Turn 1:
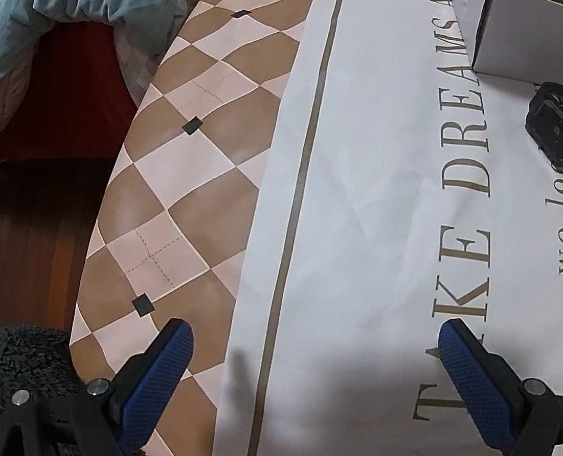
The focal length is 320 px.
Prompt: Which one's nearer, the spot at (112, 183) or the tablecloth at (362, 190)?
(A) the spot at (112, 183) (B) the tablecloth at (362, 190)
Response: B

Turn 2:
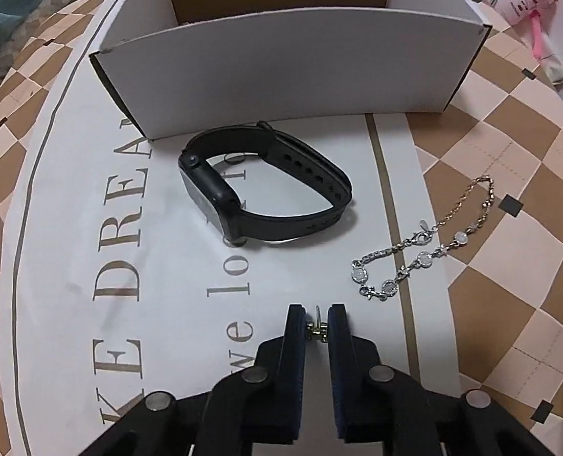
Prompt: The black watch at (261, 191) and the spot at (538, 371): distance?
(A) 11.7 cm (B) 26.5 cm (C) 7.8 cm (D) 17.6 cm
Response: D

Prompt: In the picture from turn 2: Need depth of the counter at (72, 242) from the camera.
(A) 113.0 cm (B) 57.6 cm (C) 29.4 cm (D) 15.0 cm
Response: D

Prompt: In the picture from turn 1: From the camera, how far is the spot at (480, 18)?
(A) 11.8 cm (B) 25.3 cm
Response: A

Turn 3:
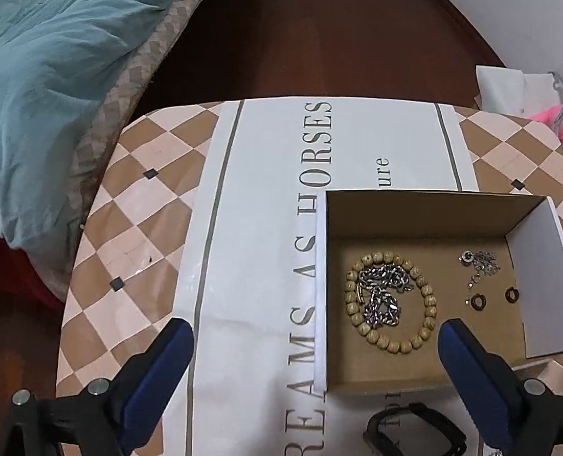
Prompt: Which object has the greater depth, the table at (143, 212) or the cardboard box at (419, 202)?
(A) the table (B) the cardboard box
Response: A

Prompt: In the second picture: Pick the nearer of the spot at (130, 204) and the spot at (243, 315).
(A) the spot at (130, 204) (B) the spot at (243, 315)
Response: B

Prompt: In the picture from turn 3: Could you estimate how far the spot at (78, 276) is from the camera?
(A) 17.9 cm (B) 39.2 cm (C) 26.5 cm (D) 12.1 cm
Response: C

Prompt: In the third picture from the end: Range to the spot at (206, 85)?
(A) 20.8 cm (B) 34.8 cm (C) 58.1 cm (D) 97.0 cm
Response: A

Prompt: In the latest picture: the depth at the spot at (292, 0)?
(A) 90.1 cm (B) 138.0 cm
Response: B

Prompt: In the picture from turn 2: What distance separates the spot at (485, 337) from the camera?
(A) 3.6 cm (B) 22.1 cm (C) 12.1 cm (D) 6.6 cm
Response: C

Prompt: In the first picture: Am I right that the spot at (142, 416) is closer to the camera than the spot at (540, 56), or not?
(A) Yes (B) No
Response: A

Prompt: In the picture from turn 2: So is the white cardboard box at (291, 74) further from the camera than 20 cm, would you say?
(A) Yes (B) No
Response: B

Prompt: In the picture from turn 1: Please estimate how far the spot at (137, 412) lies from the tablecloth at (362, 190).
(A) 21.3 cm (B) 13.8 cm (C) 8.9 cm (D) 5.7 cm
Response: B

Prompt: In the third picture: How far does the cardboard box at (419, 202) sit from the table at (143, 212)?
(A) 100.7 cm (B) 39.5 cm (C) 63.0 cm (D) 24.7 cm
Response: D

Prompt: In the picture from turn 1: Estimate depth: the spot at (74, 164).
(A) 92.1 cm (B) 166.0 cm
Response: A

